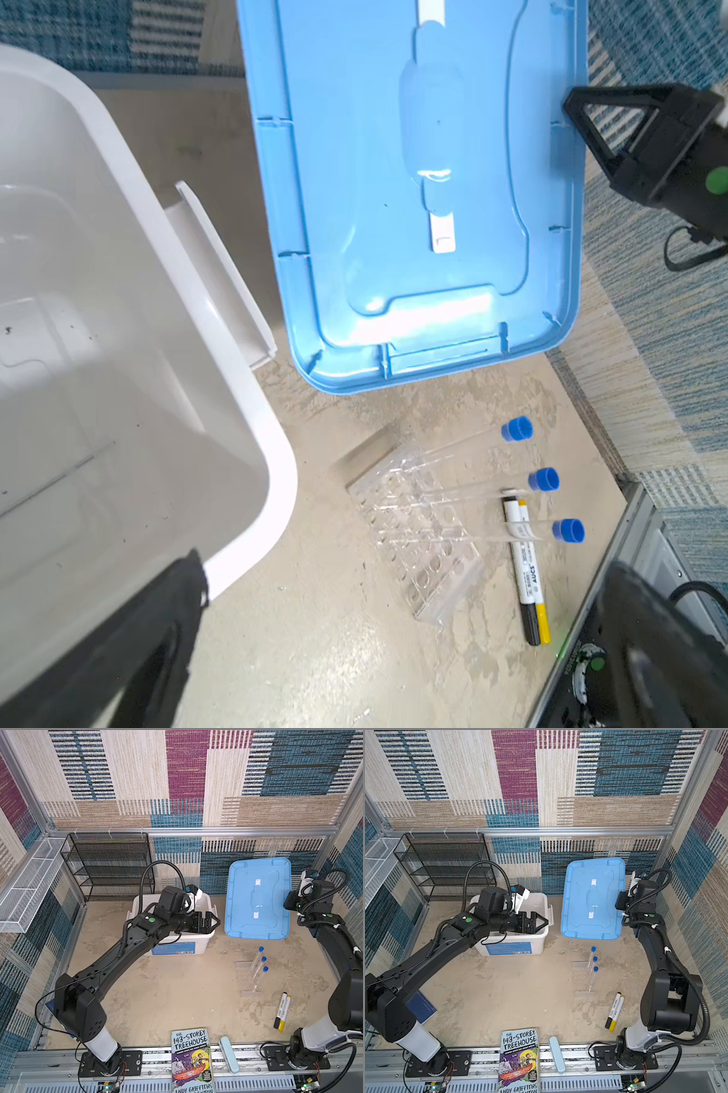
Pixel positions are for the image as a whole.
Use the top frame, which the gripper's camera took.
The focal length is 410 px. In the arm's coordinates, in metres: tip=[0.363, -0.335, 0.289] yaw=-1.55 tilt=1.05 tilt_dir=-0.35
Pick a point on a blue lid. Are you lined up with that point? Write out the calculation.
Blue lid: at (411, 188)
Where the gripper would land, going straight down: (197, 583)
Gap right in the picture ≈ 0.063 m
Gap up in the picture ≈ 0.233 m
Picture right, in the arm's axes = (cos(yaw), sin(yaw)) = (cos(-1.55), sin(-1.55)) = (0.021, -1.000)
Picture up, in the arm's axes = (-sin(yaw), cos(yaw)) = (1.000, 0.021)
Move = gap right * picture right + gap up * picture up = 0.063 * (0.021, -1.000) + 0.233 * (1.000, 0.021) = (0.234, -0.058) m
New position = tip + move = (0.363, -0.335) + (0.234, -0.058) = (0.597, -0.393) m
Length of the move = sqrt(0.234^2 + (-0.058)^2) = 0.241 m
Lined up (within 0.02 m)? 0.241 >= 0.02, so no
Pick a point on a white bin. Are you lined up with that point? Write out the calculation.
White bin: at (1, 284)
Where the gripper would land, going straight down: (197, 583)
Gap right in the picture ≈ -0.161 m
Gap up in the picture ≈ 0.168 m
Picture right, in the arm's axes = (cos(yaw), sin(yaw)) = (cos(-1.55), sin(-1.55)) = (0.021, -1.000)
Picture up, in the arm's axes = (-sin(yaw), cos(yaw)) = (1.000, 0.021)
Move = gap right * picture right + gap up * picture up = -0.161 * (0.021, -1.000) + 0.168 * (1.000, 0.021) = (0.165, 0.165) m
New position = tip + move = (0.363, -0.335) + (0.165, 0.165) = (0.528, -0.170) m
Length of the move = sqrt(0.165^2 + 0.165^2) = 0.233 m
Lined up (within 0.02 m)? 0.233 >= 0.02, so no
